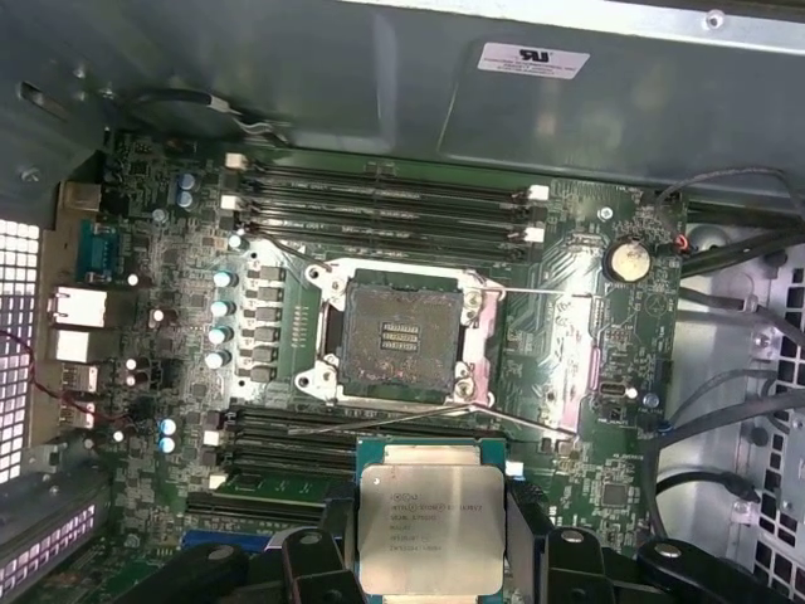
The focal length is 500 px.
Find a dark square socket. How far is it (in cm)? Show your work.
Position in the image: (393, 337)
Edges: (344, 332), (458, 342)
Apparent size = sqrt((458 - 344)^2 + (342 - 332)^2) = 114 px
True size: about 5.9 cm
Depth = focal length * true size / apparent size = 500 * 5.9 / 114 = 25.9 cm
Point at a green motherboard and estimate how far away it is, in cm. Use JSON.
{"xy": [572, 296], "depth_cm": 26.2}
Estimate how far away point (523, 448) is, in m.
0.264
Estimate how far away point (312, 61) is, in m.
0.169
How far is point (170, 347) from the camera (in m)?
0.259
